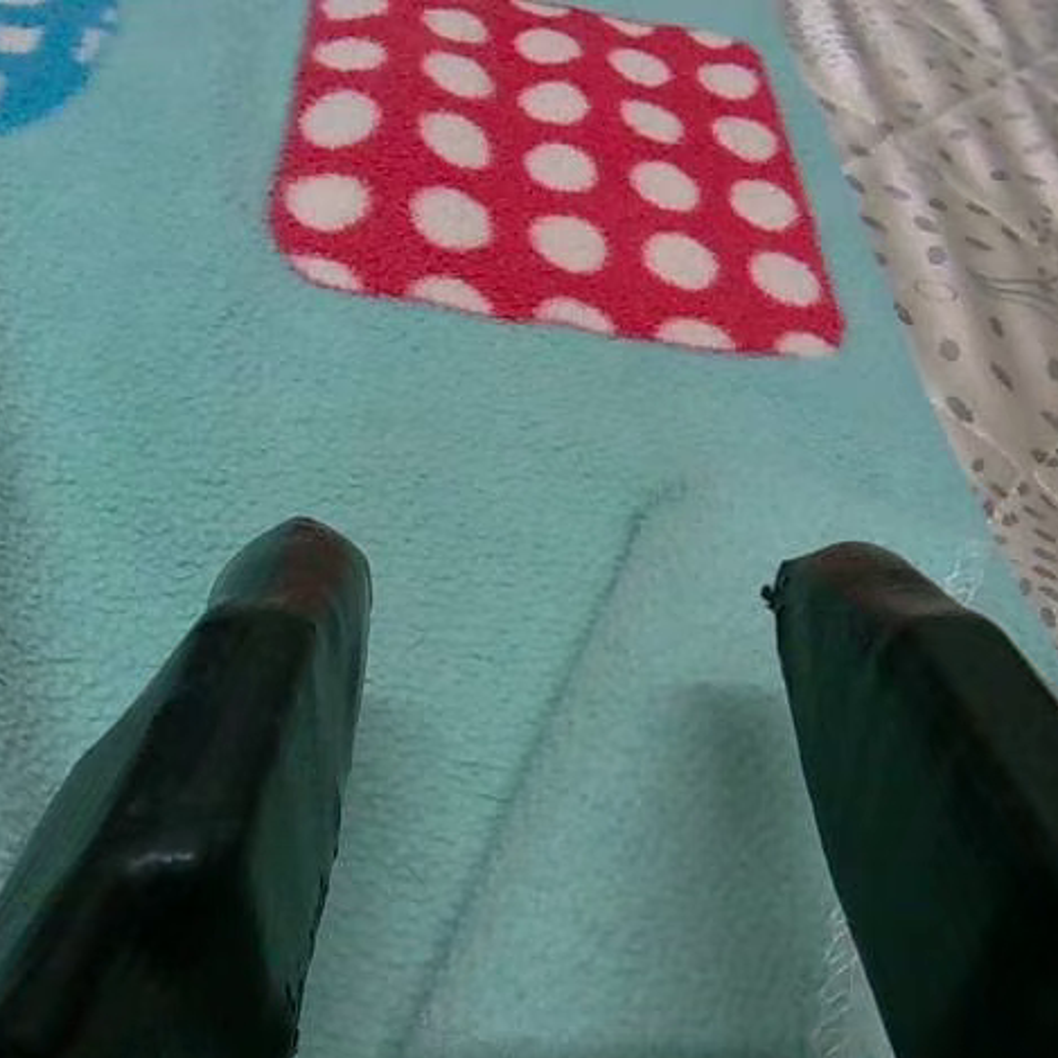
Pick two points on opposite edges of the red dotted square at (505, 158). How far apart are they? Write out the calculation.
Physical span ~ 13.8 cm
Edge pixels: (291, 121), (809, 211)
Span in pixels = sqrt((809 - 291)**2 + (211 - 121)**2) = 526 px
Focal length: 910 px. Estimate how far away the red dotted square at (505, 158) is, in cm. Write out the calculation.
Distance from the camera = focal length * physical span / span in pixels = 910 * 13.8 / 526 = 23.9 cm
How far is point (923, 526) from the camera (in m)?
0.187
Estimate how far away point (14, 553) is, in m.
0.127
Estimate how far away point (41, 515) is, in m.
0.132
